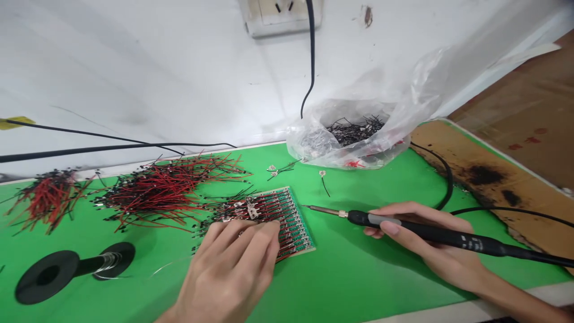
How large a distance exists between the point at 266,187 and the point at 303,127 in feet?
0.52

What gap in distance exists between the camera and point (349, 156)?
9.98 inches

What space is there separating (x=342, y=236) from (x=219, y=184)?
0.796ft

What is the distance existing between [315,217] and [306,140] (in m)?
0.18

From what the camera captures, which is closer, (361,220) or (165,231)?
(361,220)

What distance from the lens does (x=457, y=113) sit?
33.7 centimetres

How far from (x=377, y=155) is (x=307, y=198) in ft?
0.50

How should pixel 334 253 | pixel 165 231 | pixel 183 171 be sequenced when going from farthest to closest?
1. pixel 183 171
2. pixel 165 231
3. pixel 334 253

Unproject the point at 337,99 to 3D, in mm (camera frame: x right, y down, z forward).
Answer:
(97, -154, 265)

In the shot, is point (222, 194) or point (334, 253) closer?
point (334, 253)

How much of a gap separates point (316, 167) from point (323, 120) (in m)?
0.15

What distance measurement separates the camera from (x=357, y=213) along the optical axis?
180 mm

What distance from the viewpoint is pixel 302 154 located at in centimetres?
28.4

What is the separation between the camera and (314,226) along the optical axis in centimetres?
22.9

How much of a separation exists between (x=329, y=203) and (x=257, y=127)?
251 mm

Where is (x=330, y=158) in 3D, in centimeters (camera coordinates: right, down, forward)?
(8.3, -0.9, 26.2)

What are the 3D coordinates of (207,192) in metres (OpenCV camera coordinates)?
(-0.148, 0.077, 0.274)

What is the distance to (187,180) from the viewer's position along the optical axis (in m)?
0.28

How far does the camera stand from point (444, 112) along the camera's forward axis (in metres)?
0.35

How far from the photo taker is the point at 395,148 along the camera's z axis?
0.23m

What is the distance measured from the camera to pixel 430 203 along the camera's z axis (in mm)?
239

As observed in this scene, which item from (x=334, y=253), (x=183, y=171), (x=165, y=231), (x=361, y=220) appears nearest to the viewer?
(x=361, y=220)
